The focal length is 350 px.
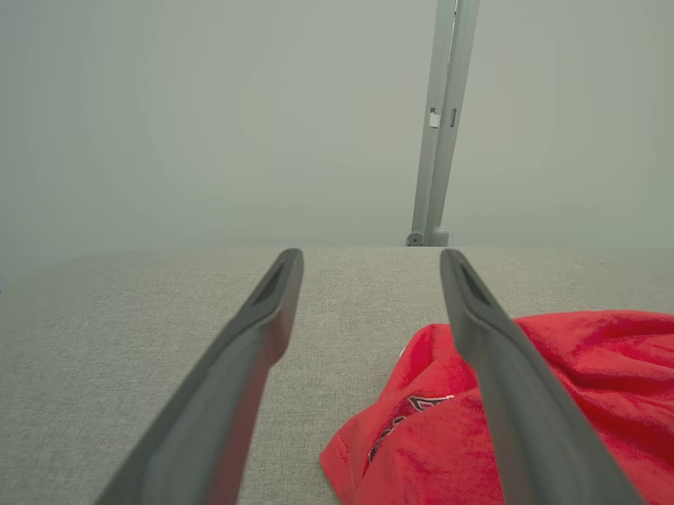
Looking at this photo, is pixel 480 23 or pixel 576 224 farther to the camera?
pixel 576 224

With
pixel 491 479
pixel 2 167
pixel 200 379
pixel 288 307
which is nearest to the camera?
pixel 200 379

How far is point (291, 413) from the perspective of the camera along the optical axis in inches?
9.28

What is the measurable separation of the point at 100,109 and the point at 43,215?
0.914 ft

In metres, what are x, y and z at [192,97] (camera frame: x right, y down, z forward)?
(-0.259, -0.280, 0.622)

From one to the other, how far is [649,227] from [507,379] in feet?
3.35

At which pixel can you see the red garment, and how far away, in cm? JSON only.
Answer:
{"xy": [601, 393], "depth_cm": 17.7}

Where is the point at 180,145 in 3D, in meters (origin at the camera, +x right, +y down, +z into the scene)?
(-0.298, -0.204, 0.664)

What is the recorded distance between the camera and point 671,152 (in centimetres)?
67.7

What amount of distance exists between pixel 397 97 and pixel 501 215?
1.182 ft

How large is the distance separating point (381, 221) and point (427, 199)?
110 mm

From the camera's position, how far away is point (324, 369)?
26.6cm

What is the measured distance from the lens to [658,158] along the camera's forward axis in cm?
68.3

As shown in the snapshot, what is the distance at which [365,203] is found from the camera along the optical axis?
72.7cm

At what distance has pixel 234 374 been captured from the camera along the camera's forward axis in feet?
0.23

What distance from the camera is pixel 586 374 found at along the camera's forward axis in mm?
180

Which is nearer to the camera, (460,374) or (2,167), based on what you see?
(460,374)

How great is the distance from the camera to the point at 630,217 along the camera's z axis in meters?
0.76
